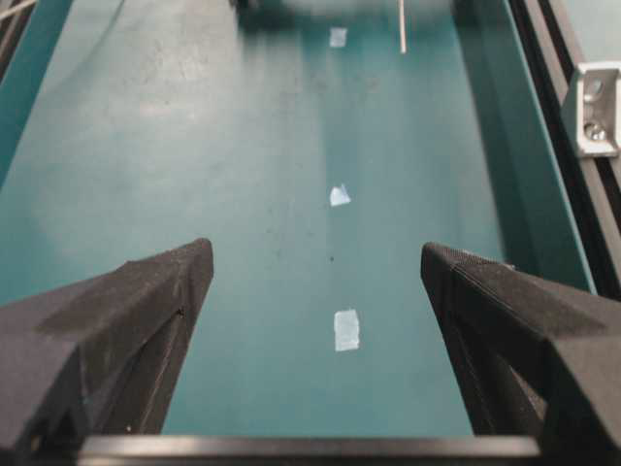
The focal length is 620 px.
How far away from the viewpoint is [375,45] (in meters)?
0.37

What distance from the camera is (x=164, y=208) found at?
30.3 centimetres

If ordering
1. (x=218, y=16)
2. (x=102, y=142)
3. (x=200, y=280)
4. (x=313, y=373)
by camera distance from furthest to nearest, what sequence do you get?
1. (x=218, y=16)
2. (x=102, y=142)
3. (x=313, y=373)
4. (x=200, y=280)

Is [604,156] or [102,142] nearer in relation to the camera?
[604,156]

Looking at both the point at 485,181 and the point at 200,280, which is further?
the point at 485,181

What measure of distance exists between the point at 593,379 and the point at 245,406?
0.565 feet

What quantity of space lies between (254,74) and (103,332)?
28.3cm

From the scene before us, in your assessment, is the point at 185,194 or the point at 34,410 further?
the point at 185,194

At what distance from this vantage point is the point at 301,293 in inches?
10.63

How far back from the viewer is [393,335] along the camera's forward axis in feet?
0.84

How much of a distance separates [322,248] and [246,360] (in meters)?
0.06

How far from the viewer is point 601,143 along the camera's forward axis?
0.845ft

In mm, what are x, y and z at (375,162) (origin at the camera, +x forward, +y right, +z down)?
(312, 38, -33)

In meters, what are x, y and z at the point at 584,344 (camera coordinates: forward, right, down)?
(0.092, 0.042, 0.017)

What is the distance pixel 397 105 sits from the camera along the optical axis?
33.6 centimetres

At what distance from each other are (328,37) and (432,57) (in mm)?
64

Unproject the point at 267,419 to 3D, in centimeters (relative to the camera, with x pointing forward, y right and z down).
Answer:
(23.8, -1.3, 7.4)

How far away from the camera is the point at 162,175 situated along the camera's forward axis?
0.32m

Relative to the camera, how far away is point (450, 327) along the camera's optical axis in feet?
0.47

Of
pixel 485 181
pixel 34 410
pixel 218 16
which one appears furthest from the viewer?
pixel 218 16

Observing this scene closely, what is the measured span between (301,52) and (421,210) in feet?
0.44

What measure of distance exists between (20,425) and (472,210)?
24.0 cm

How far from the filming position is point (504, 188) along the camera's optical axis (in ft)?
0.97
